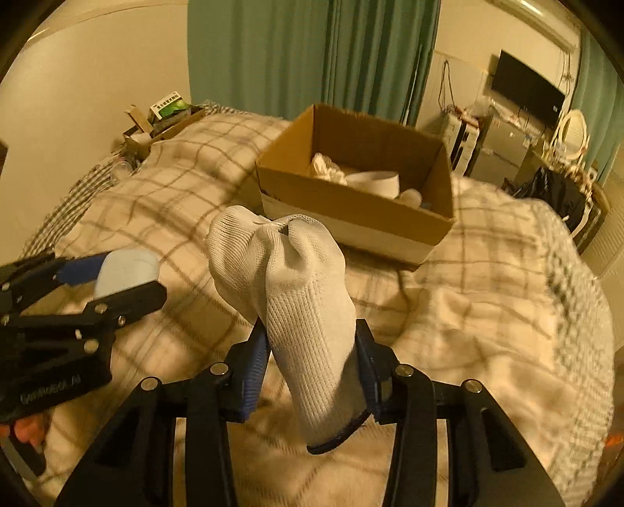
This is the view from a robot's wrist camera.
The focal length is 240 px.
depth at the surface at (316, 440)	8.1 cm.
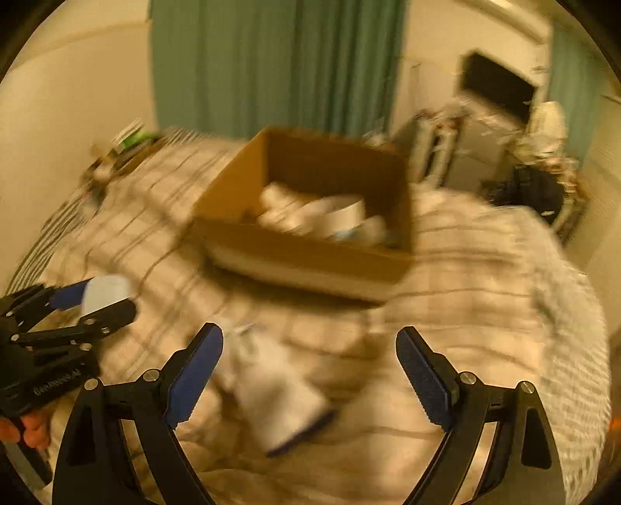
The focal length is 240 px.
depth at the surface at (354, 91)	174.0 cm.
